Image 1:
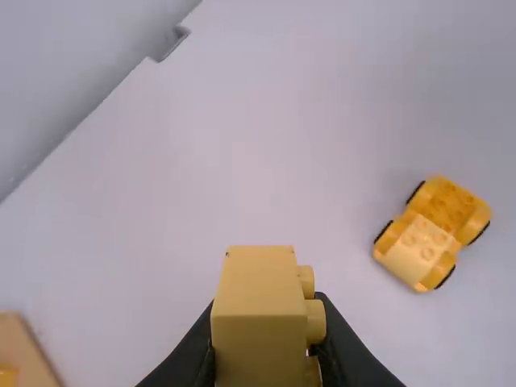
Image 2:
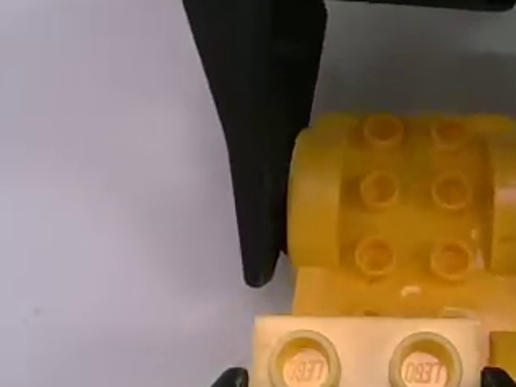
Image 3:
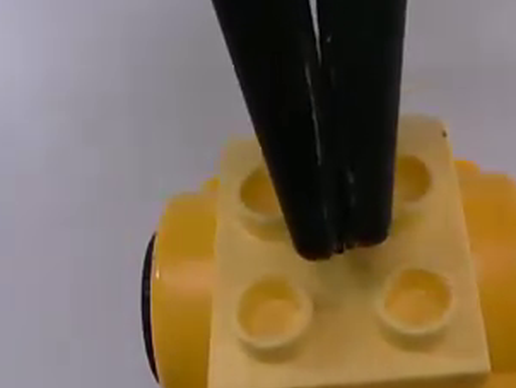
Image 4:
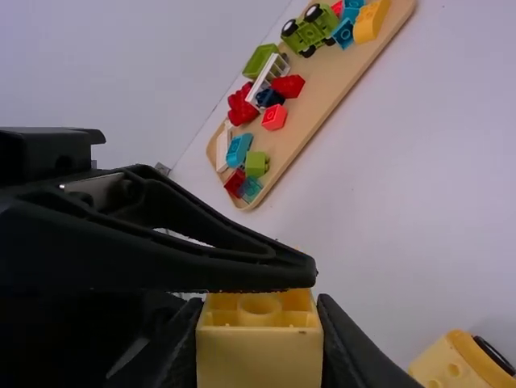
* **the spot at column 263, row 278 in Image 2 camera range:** 5.6 in
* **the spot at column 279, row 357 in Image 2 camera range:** 3.6 in
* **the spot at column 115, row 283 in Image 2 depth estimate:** 6.7 in
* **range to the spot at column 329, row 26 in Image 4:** 18.7 in
